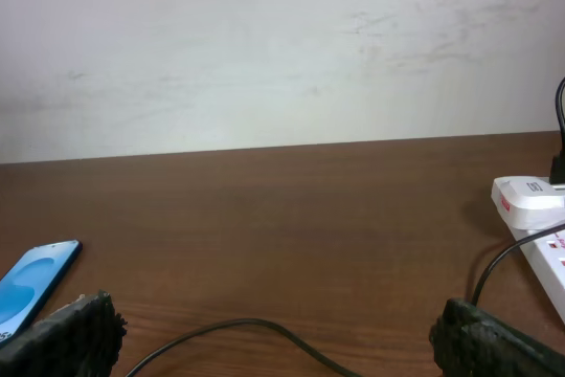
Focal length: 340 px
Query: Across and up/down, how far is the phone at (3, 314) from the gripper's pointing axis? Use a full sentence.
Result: The in-plane displacement from the gripper axis to the phone at (3, 314) amounts to 28.4 centimetres to the left and 19.0 centimetres down.
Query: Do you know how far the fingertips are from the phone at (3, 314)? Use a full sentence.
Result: The straight-line distance between the gripper tips and the phone at (3, 314) is 38.9 centimetres.
